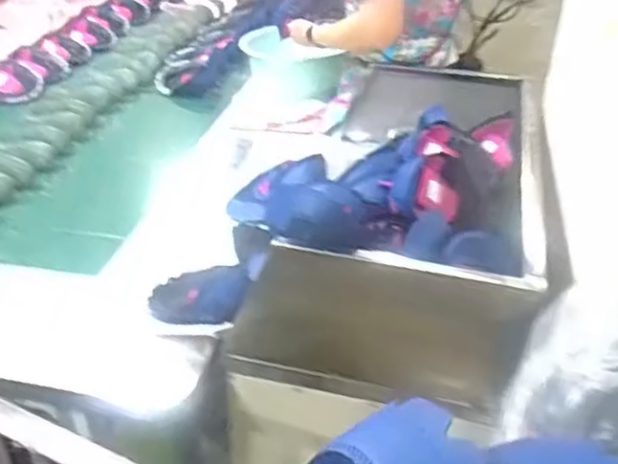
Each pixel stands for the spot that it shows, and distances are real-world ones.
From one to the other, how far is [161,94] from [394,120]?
75.0 centimetres

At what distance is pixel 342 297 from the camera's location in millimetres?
949

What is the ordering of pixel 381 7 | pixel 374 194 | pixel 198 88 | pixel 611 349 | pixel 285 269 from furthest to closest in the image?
pixel 198 88 → pixel 381 7 → pixel 374 194 → pixel 285 269 → pixel 611 349

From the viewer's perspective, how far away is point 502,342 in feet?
2.926

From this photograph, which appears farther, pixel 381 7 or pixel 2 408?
pixel 381 7

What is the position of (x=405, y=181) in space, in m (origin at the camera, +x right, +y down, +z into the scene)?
(0.153, -0.081, 1.088)

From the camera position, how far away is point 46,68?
196.8 cm

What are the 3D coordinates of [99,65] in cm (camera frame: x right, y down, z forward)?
(-63.3, -50.2, 203.1)

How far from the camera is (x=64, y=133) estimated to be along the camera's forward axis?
1645 mm

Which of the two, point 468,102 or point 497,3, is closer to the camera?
point 468,102

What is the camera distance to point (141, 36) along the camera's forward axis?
2305 millimetres

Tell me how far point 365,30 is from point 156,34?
1154 mm

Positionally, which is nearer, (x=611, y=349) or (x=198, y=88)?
(x=611, y=349)

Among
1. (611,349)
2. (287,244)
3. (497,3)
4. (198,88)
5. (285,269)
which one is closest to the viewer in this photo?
(611,349)

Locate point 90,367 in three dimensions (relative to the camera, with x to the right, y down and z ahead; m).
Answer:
(-0.387, 0.241, 1.192)

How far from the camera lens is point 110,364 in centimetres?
119.1

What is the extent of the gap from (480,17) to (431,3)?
298 mm

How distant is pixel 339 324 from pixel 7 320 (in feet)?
1.984

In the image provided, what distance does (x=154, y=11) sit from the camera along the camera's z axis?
8.215 ft

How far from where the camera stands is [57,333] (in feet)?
3.895

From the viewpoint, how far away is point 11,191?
1.396 m

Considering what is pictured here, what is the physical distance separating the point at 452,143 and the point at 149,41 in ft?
4.545

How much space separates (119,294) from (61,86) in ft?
2.858
